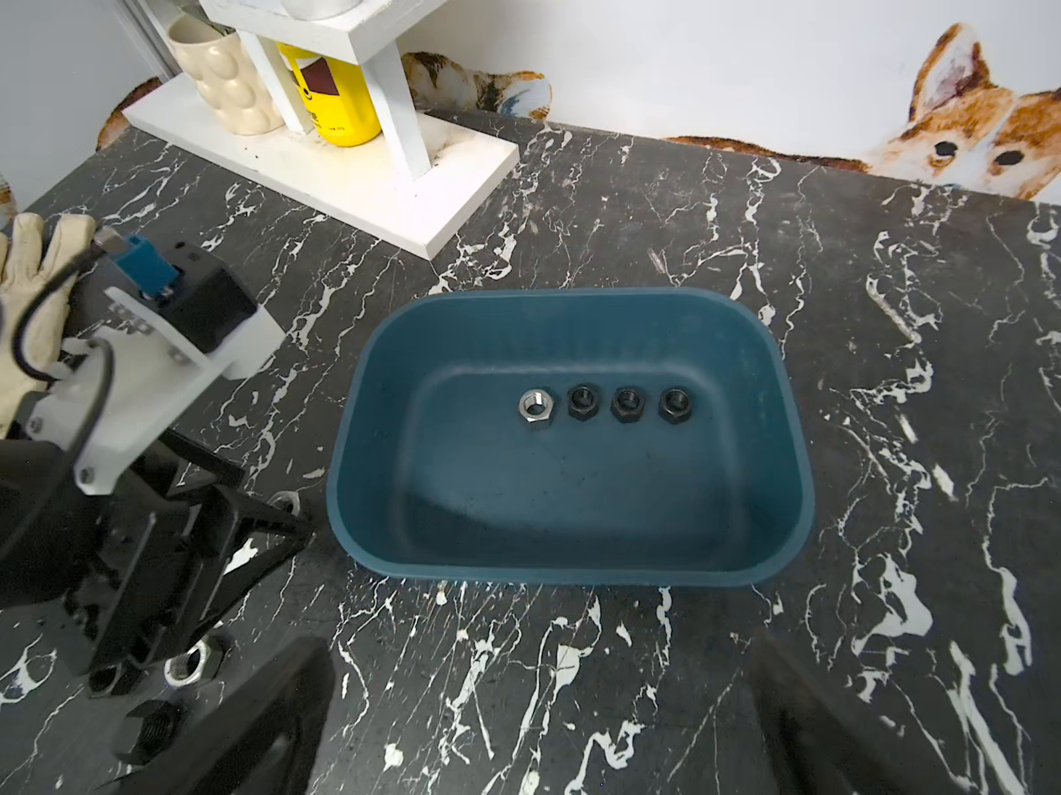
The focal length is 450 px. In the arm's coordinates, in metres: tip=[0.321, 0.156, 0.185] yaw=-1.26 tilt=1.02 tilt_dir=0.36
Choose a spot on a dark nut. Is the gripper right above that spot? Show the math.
Dark nut: pixel (674, 404)
Going straight down, the gripper lands at: (567, 682)
Offset right in the picture ≈ 0.076 m
Offset up in the picture ≈ 0.154 m
Picture right, in the arm's axes = (cos(yaw), sin(yaw)) = (cos(-1.26), sin(-1.26)) = (0.306, -0.952)
Picture up, in the arm's axes = (-sin(yaw), cos(yaw)) = (0.952, 0.306)
Move = offset right · picture right + offset up · picture up = 0.076 · (0.306, -0.952) + 0.154 · (0.952, 0.306) = (0.170, -0.025) m
New position = tip + move = (0.321, 0.156) + (0.170, -0.025) = (0.491, 0.131) m
Length of the move = √(0.170² + (-0.025)²) = 0.172 m
Lined up (within 0.02 m)? 0.172 ≥ 0.02, so no
